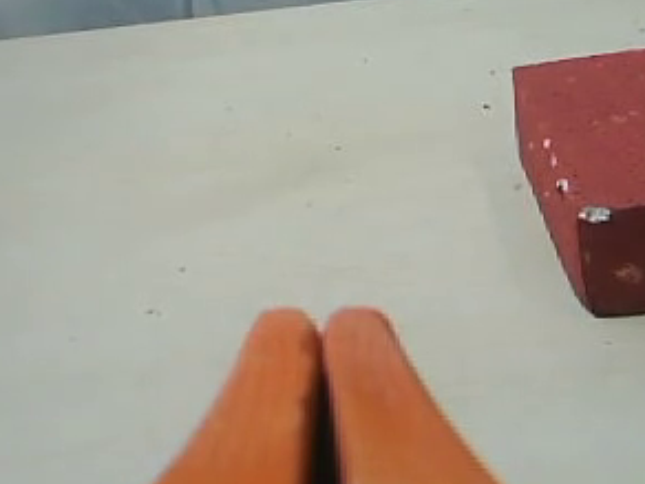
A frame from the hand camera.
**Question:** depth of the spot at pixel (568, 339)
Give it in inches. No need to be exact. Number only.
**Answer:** 16

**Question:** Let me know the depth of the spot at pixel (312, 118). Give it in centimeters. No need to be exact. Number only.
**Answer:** 56

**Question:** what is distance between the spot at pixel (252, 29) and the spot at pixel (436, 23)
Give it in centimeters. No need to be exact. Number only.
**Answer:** 11

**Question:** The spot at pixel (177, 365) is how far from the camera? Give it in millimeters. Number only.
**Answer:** 418

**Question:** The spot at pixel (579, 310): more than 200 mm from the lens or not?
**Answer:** yes

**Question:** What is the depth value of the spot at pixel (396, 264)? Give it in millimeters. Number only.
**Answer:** 451

